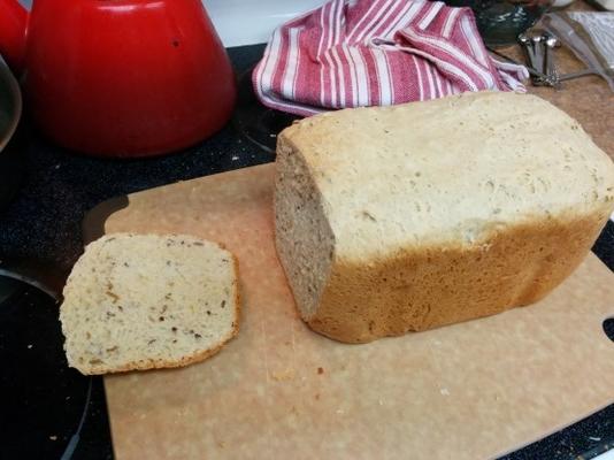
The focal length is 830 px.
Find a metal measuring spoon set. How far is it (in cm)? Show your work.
Pixel: (545, 60)
Edges: (521, 33), (563, 81)
Size in the image = sqrt((563 - 521)^2 + (81 - 33)^2) = 64 px
Real size ≈ 8.5 cm
Depth = focal length * real size / size in the image = 830 * 8.5 / 64 = 110.2 cm
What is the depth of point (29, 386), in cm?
74.5
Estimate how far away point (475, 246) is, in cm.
73.5
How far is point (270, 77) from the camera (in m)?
0.93
